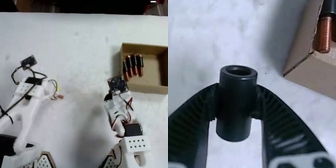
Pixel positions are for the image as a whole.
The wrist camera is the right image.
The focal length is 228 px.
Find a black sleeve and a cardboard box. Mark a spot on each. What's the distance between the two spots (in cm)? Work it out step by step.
Black sleeve: pixel (236, 105), depth ≈ 12.0 cm
Cardboard box: pixel (321, 72), depth ≈ 15.4 cm
Offset across the image ≈ 5.8 cm
Depth offset = 15.4 - 12.0 = 3.4 cm
Distance = √(offset across the image² + depth offset²) = √(5.8² + 3.4²) = 6.7 cm
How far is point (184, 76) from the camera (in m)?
0.18
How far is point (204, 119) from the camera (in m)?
0.10
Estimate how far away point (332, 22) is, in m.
0.20
